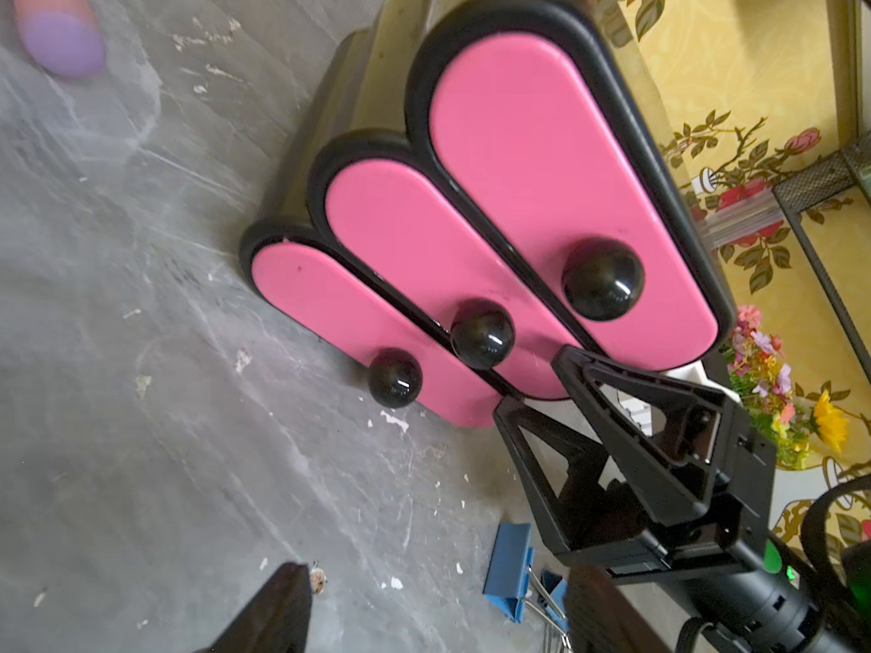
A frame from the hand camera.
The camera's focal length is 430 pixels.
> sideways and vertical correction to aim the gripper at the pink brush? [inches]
5.5 inches left, 4.6 inches up
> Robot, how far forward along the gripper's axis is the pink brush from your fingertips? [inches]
5.2 inches
